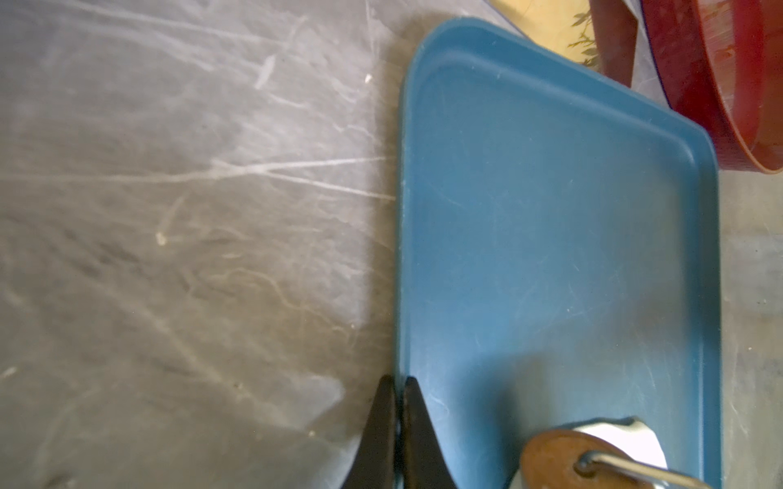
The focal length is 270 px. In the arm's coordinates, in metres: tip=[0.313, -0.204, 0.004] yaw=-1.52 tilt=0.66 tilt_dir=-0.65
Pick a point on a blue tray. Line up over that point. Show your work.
Blue tray: pixel (558, 308)
Going straight down, the gripper lands at: (391, 387)
Offset right in the image ≈ 0.091 m
Offset up in the image ≈ 0.017 m
Image right, in the arm's axes = (cos(yaw), sin(yaw)) = (cos(-1.52), sin(-1.52)) = (0.051, -0.999)
Image up, in the arm's axes = (-sin(yaw), cos(yaw)) = (0.999, 0.051)
Move = offset right × image right + offset up × image up = 0.091 × (0.051, -0.999) + 0.017 × (0.999, 0.051) = (0.022, -0.090) m
Goal = tip + move = (0.313, -0.204) + (0.022, -0.090) = (0.335, -0.294) m
Length of the move = √(0.022² + (-0.090)²) = 0.093 m
Lined up before the move (within 0.02 m)? 0.093 ≥ 0.02, so no
